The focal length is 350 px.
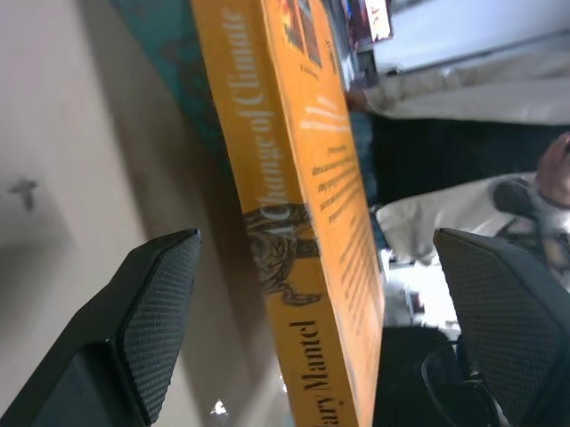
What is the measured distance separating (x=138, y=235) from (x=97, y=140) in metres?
0.04

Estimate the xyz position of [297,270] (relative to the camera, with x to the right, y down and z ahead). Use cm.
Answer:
(0.5, 2.0, 12.9)

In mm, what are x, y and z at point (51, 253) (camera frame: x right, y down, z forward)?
(-65, 11, 96)

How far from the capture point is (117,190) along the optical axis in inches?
4.85

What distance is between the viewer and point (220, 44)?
0.374 ft

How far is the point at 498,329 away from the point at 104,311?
0.08 metres

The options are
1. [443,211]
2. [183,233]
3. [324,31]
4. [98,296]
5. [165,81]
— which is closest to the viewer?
[98,296]

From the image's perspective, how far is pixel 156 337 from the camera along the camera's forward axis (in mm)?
70

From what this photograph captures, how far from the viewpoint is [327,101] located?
201 millimetres

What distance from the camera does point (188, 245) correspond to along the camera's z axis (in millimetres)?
92

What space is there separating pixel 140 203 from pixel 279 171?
0.179 feet

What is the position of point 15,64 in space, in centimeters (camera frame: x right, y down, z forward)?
(-7.4, -4.2, 9.6)

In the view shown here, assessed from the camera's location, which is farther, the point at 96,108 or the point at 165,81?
the point at 165,81

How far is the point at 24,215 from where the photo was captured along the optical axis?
0.09 m

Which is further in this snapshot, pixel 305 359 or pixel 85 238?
pixel 305 359

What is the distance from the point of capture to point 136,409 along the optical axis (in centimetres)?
6.4

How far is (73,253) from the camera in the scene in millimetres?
103

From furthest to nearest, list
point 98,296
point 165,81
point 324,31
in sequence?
point 324,31
point 165,81
point 98,296

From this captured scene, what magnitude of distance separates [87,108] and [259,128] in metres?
0.06

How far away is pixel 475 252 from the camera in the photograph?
82 millimetres

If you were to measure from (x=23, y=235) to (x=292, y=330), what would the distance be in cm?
9.2

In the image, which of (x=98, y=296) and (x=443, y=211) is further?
(x=443, y=211)

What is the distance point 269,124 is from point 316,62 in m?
0.09
